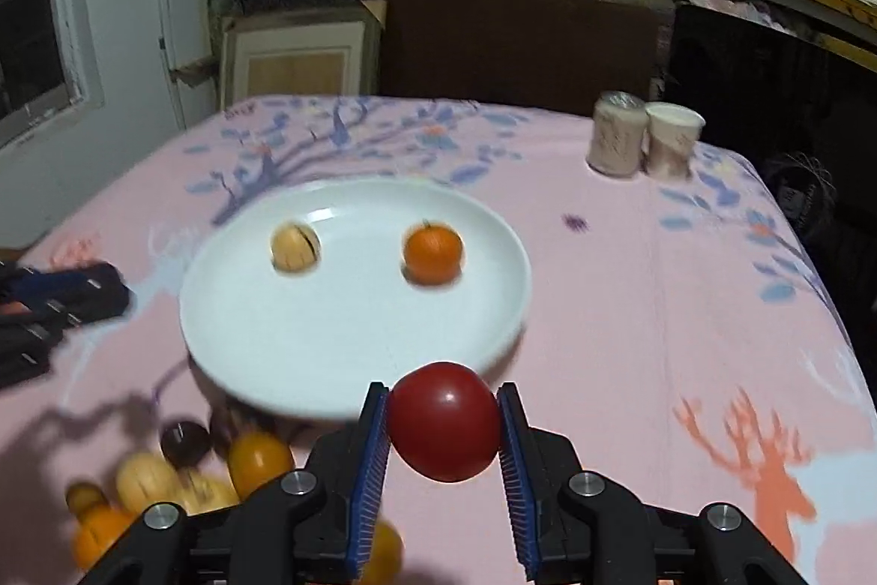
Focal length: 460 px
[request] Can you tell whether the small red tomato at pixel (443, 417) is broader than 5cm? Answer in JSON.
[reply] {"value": false}
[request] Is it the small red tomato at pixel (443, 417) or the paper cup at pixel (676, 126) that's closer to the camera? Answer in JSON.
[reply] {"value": "small red tomato"}
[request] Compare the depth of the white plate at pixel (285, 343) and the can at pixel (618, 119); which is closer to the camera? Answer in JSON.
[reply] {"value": "white plate"}
